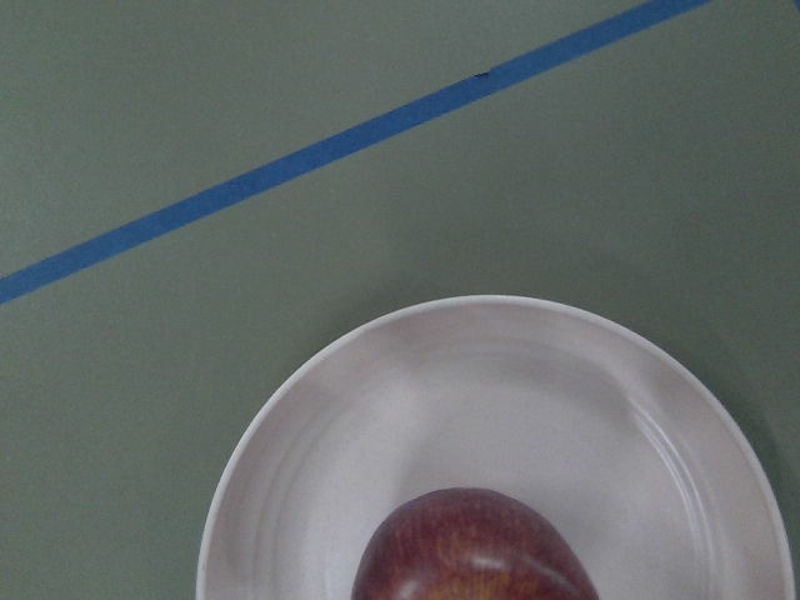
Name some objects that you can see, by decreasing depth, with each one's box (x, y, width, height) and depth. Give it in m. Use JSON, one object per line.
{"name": "blue tape strip", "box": [0, 0, 710, 304], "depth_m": 0.237}
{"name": "white plate", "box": [196, 296, 598, 304], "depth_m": 0.218}
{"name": "red apple", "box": [351, 489, 247, 111], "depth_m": 0.162}

